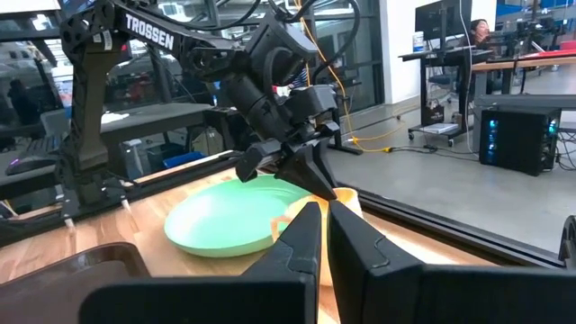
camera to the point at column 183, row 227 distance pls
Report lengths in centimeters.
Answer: Approximately 50.0 cm.
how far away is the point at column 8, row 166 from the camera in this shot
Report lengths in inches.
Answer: Approximately 33.7 in.
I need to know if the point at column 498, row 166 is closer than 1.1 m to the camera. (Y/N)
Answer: N.
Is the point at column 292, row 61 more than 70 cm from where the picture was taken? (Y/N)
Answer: N.
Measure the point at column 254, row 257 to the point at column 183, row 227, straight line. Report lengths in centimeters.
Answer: Approximately 16.0 cm.
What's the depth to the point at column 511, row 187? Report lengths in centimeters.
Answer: Approximately 213.1 cm.
